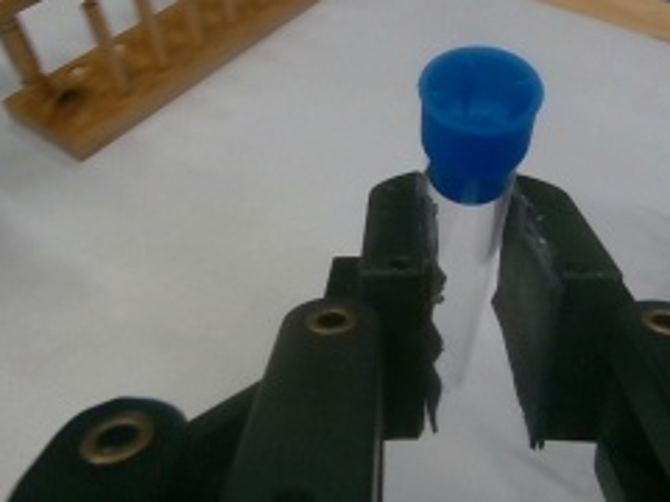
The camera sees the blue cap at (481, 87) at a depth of 7 centimetres.
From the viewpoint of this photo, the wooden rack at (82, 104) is 35 centimetres away.
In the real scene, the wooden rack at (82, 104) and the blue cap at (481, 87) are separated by 35 centimetres, point to point.
